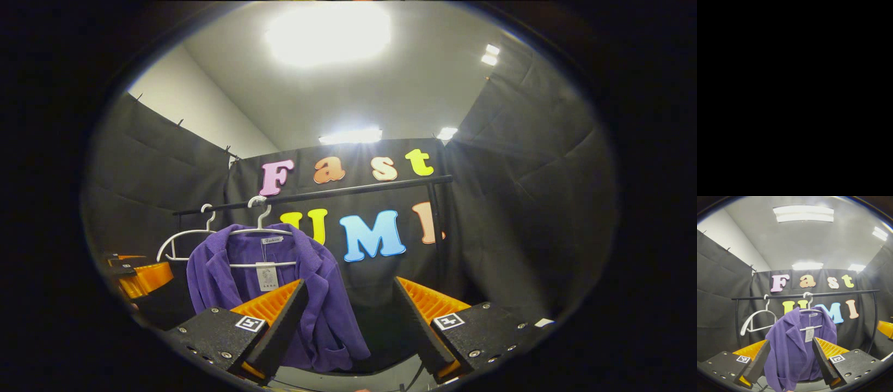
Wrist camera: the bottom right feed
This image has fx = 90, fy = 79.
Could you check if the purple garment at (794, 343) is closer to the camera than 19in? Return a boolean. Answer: true
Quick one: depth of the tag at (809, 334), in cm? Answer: 38.4
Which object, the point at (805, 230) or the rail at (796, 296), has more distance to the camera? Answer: point at (805, 230)
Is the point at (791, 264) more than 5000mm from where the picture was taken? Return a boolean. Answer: false
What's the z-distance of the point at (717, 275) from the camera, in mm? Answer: 682
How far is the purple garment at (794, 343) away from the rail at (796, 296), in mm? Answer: 255
